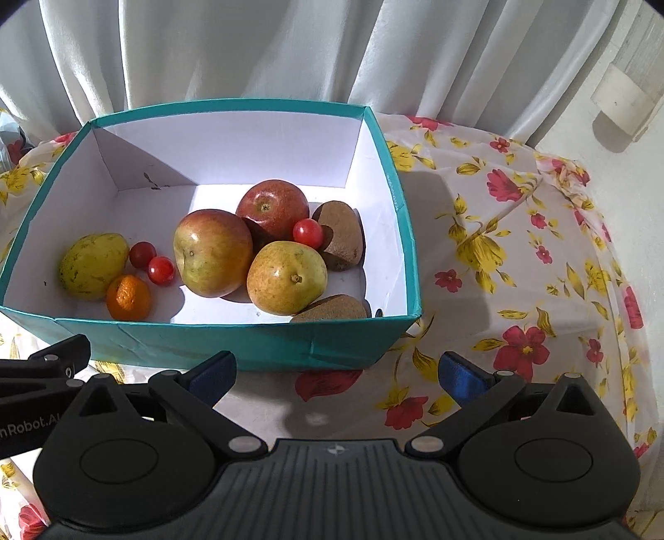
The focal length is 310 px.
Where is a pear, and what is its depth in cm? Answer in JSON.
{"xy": [286, 276], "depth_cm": 20.6}
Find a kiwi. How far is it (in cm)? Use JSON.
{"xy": [338, 234], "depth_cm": 26.6}
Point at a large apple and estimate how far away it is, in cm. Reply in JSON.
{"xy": [211, 251], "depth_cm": 20.6}
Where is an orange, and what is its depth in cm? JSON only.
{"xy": [128, 297], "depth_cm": 20.7}
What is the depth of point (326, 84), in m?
0.40
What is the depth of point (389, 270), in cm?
21.1
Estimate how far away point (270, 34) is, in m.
0.32
